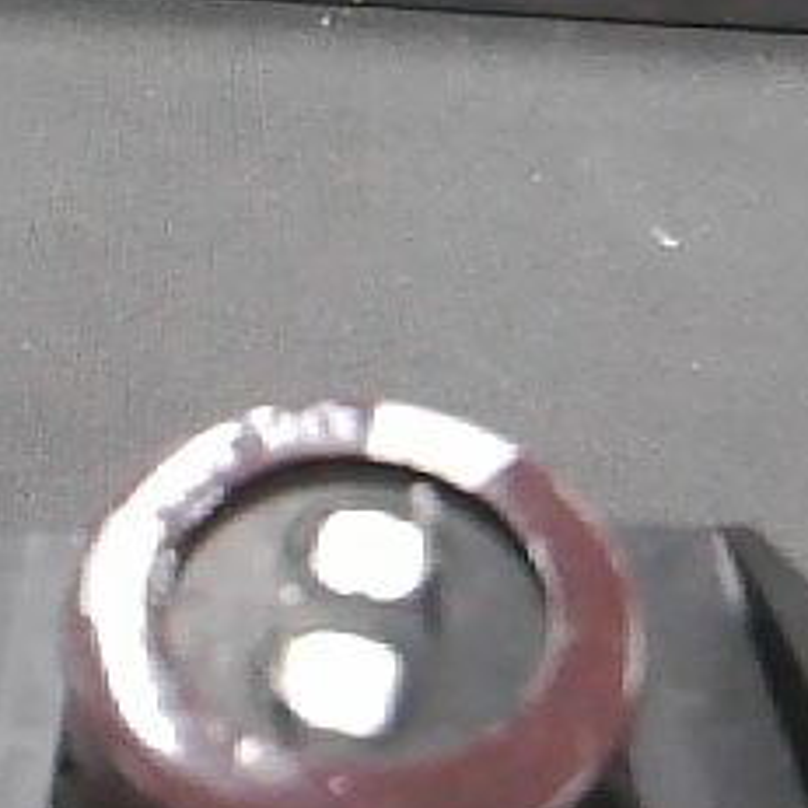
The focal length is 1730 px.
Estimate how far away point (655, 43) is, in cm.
75.7
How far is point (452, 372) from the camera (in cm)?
53.6
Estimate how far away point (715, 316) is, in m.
0.58
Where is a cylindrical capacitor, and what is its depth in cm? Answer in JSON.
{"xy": [355, 634], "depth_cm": 8.9}
